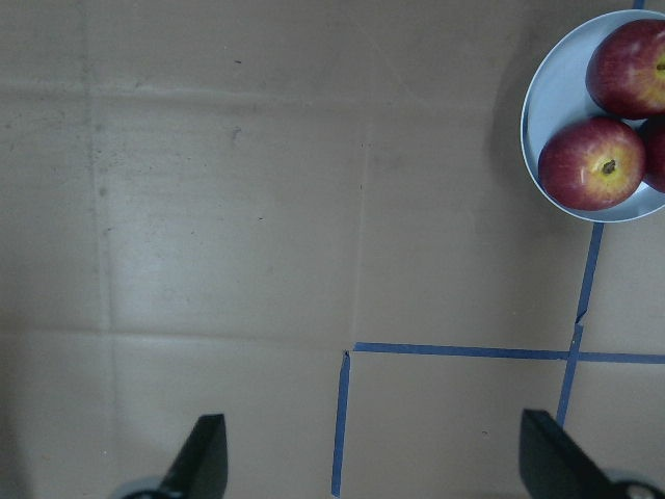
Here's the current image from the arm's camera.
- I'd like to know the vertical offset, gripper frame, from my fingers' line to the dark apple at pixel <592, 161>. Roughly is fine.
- 11 cm up in the tool frame.
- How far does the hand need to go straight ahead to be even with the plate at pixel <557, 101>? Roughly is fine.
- Close to 29 cm.
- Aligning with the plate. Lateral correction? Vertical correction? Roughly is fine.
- The offset is 18 cm to the right and 16 cm up.
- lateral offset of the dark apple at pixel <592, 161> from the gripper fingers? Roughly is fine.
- Approximately 19 cm to the right.
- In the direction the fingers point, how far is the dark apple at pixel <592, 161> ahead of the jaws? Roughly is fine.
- I'd say 24 cm.
